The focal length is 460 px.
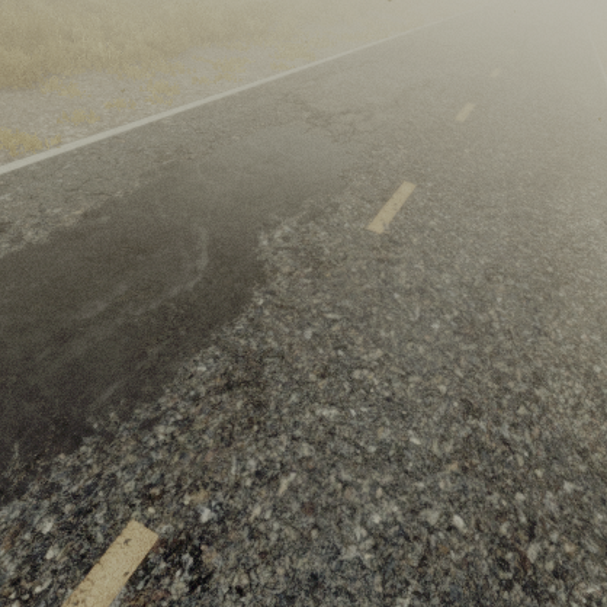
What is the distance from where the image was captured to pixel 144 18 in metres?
10.7

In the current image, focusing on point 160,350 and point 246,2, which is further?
point 246,2

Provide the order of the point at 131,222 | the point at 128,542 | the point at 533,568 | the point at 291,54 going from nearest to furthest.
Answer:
the point at 128,542, the point at 533,568, the point at 131,222, the point at 291,54

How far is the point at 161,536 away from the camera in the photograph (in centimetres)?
254

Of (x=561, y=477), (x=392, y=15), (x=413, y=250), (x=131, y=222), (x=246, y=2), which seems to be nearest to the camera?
(x=561, y=477)

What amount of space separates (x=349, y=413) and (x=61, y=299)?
7.46 ft

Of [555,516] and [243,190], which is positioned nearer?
[555,516]

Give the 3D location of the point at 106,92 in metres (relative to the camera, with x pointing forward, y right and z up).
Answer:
(7.28, -3.07, 3.35)

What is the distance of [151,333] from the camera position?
11.5ft

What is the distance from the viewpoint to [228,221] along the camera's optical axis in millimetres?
4716

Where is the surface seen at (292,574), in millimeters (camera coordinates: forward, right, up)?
(2503, -40, -1344)

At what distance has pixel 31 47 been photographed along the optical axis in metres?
7.98

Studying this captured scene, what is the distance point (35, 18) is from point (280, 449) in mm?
8166

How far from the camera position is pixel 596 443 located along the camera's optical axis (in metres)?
3.43

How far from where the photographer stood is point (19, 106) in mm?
6409

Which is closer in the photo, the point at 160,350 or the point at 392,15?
the point at 160,350

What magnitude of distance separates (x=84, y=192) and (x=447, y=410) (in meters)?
4.00

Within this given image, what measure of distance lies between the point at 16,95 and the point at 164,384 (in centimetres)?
582

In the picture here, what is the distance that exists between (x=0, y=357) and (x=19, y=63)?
569cm

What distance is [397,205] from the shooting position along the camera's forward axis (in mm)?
5525

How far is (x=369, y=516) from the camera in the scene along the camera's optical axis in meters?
2.77

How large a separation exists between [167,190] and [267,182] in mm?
1143

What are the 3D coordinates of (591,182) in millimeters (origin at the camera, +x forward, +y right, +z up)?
(7475, 4995, 2103)
